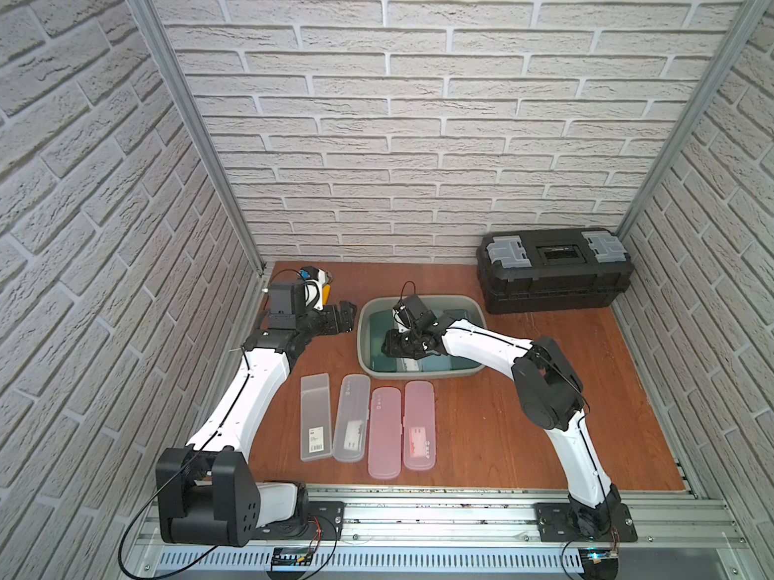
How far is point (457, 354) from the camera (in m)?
0.704
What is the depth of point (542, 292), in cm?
101.9
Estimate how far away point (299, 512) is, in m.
0.671
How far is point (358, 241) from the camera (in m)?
1.203
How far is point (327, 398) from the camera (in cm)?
90.8
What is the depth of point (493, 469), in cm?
83.1
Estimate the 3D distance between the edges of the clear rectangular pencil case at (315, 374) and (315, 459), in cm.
20.9
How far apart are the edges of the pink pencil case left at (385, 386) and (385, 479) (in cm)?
22.0
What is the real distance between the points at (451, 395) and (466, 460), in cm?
16.4
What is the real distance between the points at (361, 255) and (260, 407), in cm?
80.0
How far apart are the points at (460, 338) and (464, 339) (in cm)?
0.8
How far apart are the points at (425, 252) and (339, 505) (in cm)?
78.7
